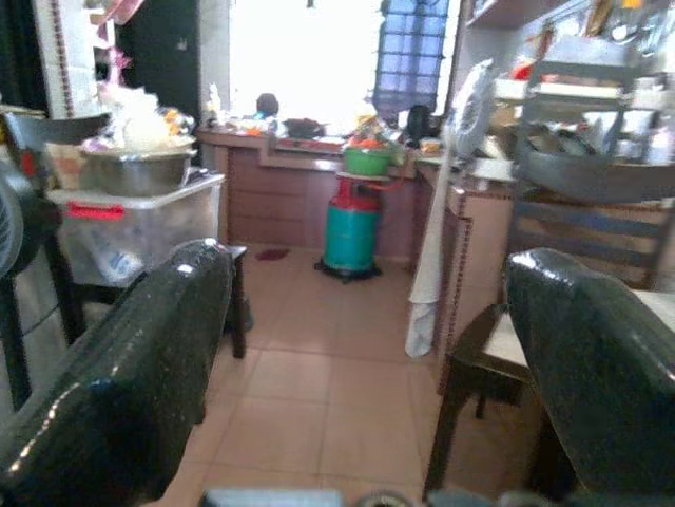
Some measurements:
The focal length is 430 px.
**Measure the straight-line distance from point (447, 415) to point (177, 209). Use millimeters.**
793

**Give the depth of point (447, 415) relative to the camera. Use millimeters.**
895

**Is point (413, 344) at less than 3000 mm from the camera?**
Yes.

**Depth reading at point (141, 324)? Use millimeters.**
63

**If you stretched a string from point (41, 138) straight to point (413, 344), how long would it be? Use millimeters.**
1250

**Is point (428, 315) further away from the camera than point (177, 209)?**
Yes.

**Point (41, 138) is how far from the camera? Use millimeters.**
1059

